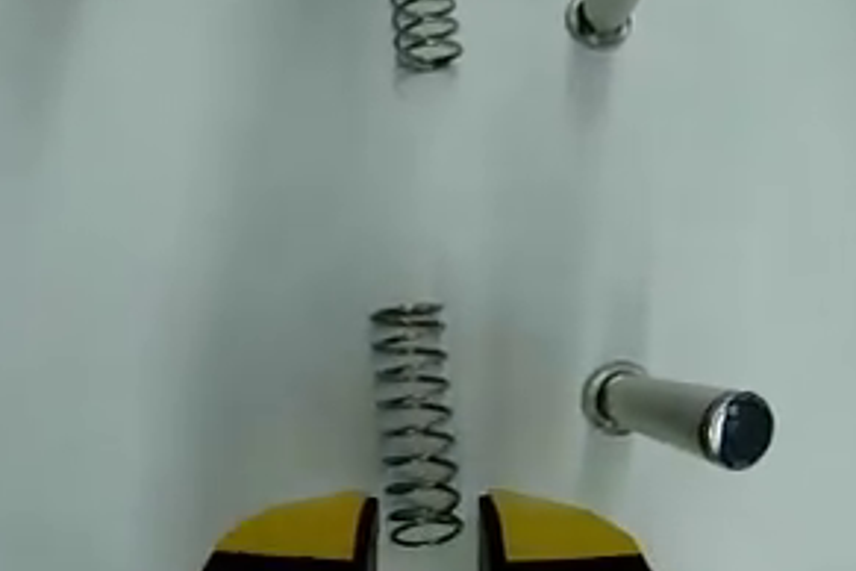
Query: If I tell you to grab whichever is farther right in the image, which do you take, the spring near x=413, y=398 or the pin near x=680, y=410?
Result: The pin.
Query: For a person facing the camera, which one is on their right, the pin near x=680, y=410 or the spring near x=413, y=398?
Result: The spring.
